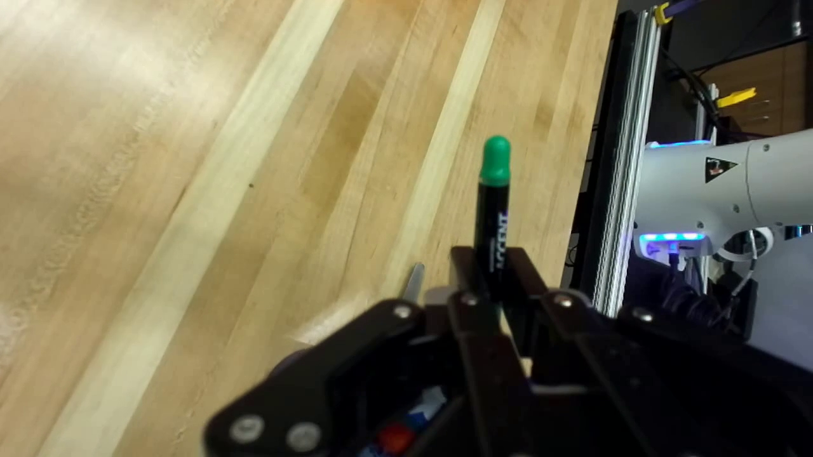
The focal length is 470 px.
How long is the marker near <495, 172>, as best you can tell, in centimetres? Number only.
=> 4.6
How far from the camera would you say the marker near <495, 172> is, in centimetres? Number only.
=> 14.5
